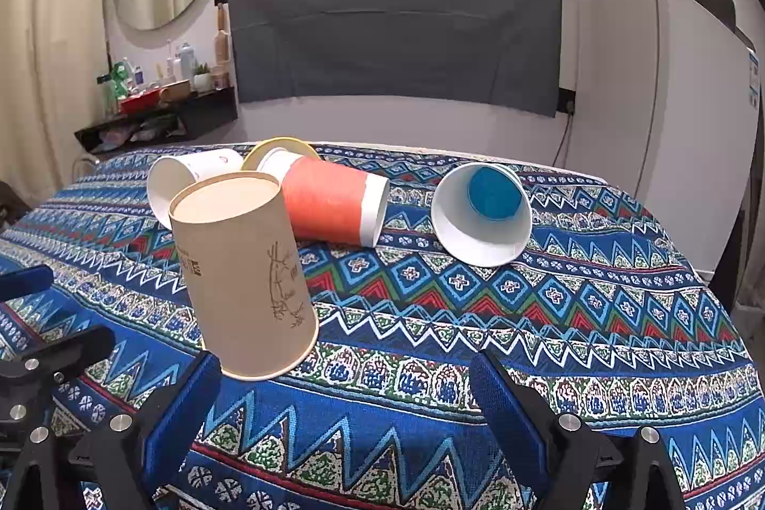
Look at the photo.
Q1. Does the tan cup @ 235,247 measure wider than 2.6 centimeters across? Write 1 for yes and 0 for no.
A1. 1

